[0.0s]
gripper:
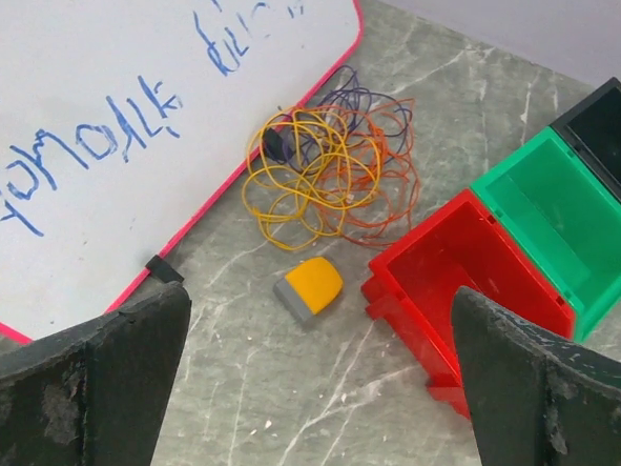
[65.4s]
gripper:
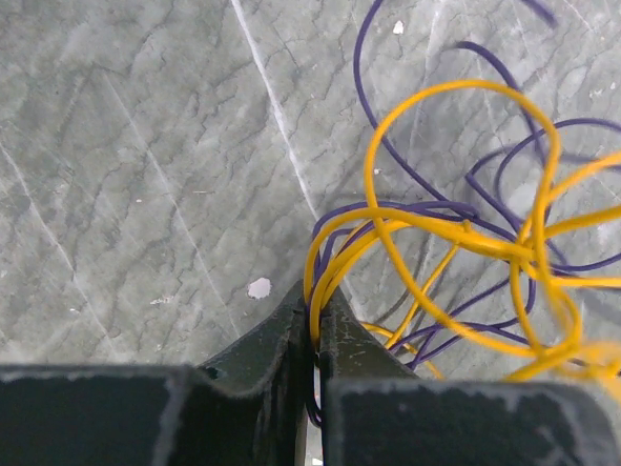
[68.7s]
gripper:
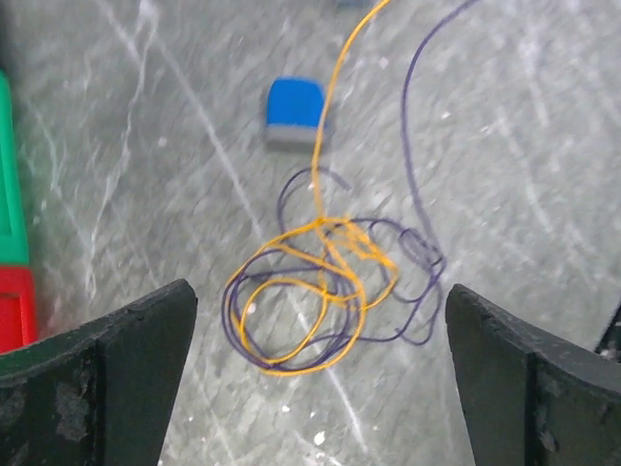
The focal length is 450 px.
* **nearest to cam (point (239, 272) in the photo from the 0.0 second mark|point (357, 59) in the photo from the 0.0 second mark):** point (239, 272) in the photo from the 0.0 second mark
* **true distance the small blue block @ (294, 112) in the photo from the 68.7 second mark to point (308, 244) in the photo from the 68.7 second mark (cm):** 9.4
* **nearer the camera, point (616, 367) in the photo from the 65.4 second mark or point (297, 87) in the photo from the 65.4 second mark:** point (297, 87) in the photo from the 65.4 second mark
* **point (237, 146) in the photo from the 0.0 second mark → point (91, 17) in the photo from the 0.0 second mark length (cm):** 14.6
